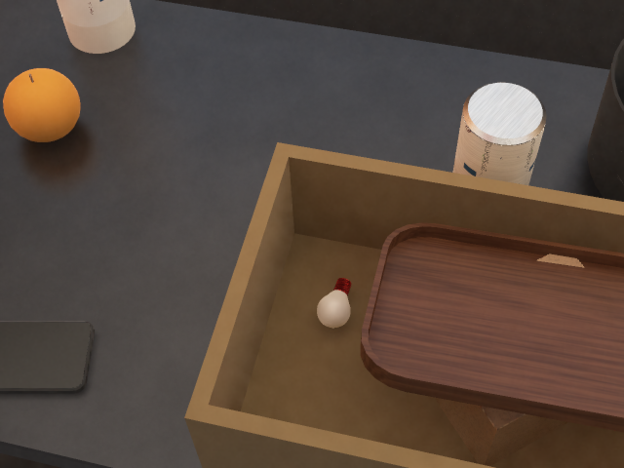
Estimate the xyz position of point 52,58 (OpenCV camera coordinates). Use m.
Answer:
(-0.288, -0.195, 1.042)

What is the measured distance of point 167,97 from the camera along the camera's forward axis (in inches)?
39.55

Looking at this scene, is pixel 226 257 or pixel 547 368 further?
pixel 226 257

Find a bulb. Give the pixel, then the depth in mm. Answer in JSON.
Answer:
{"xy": [335, 305], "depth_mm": 820}

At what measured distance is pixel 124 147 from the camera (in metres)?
0.968

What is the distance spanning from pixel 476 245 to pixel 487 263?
24 mm

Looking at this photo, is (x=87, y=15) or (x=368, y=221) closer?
(x=368, y=221)

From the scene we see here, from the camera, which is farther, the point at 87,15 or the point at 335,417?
the point at 87,15

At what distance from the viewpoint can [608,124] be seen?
0.864m

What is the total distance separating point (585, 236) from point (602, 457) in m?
0.183

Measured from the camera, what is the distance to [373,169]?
2.600 ft

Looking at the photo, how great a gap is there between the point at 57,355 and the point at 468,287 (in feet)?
1.195

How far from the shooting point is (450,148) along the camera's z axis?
955 millimetres

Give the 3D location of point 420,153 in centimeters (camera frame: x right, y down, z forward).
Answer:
(11.0, -8.2, 95.3)

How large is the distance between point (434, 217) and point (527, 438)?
20.2cm

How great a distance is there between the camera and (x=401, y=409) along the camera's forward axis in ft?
2.613

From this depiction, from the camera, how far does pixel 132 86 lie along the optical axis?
1.015 metres

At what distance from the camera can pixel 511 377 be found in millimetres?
674
